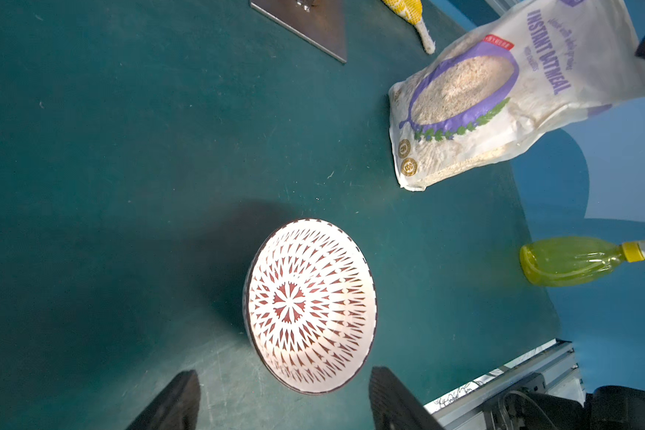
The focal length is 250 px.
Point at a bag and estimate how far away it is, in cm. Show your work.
Position in the image: (542, 68)
Opposite edges: (480, 26), (534, 141)
Apparent size = sqrt((534 - 480)^2 + (141 - 26)^2) = 127 px
Actual size ≈ 13.0 cm
Depth = focal length * actual size / apparent size = 250 * 13.0 / 127 = 25.6 cm
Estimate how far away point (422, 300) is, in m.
0.318
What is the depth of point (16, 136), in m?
0.155
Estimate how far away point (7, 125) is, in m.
0.154
